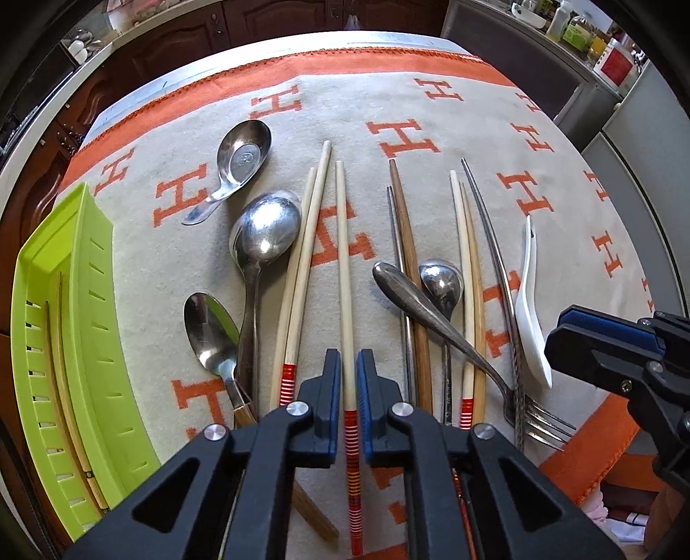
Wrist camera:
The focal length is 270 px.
Prompt: What distance separates point 345,305 from the camera?
Options: 136 millimetres | 207 millimetres | 59 millimetres | 89 millimetres
Response: 136 millimetres

Prompt: Is point 467,428 nearer the camera than point 350,191 is?
Options: No | Yes
Response: Yes

Prompt: How far apart, point to point, are point 345,305 and point 314,356?
Options: 54 millimetres | 164 millimetres | 31 millimetres | 94 millimetres
Response: 31 millimetres

Prompt: i need the depth for point 416,149
Options: 175 millimetres | 109 millimetres
Response: 175 millimetres

Prompt: How far away does point 418,307 sit from the point where this was shot?
Options: 128 millimetres | 1255 millimetres | 587 millimetres | 275 millimetres
Response: 128 millimetres

